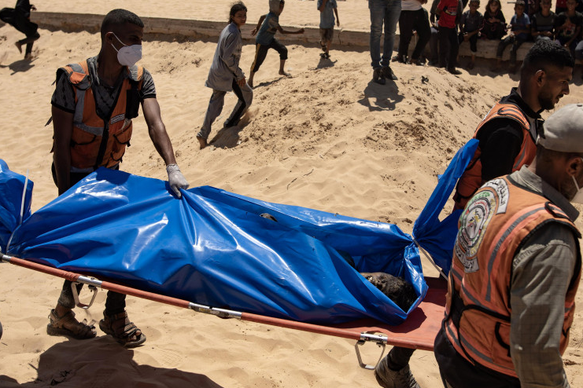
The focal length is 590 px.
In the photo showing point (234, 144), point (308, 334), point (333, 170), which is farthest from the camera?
point (234, 144)

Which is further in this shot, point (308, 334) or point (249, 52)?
point (249, 52)

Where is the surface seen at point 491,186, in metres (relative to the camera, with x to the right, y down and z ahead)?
(0.72, -0.03, 2.11)

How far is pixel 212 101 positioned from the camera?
7.62 m

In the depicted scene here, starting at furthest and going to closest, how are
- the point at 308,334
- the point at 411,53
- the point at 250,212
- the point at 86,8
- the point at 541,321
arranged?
the point at 86,8 > the point at 411,53 > the point at 308,334 > the point at 250,212 > the point at 541,321

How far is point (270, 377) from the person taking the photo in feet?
11.9

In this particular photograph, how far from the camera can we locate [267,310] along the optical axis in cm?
293

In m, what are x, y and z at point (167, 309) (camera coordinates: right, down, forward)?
(-0.93, 0.86, 4.45)

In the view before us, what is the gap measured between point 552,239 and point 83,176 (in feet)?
9.37

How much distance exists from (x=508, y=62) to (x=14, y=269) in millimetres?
8040

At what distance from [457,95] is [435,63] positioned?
148 cm

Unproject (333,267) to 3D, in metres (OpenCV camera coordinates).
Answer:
(0.22, 0.38, 3.09)

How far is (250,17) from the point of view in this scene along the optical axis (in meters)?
13.1

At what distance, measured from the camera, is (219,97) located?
25.0ft

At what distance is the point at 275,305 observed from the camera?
2.93 meters

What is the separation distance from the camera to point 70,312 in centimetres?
389

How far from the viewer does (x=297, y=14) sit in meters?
13.2

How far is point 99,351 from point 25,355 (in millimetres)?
444

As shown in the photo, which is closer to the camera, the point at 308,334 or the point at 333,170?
the point at 308,334

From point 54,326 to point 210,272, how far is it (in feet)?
5.12

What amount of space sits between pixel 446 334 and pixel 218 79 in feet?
18.9

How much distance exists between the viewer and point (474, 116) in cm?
807

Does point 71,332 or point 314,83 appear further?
point 314,83
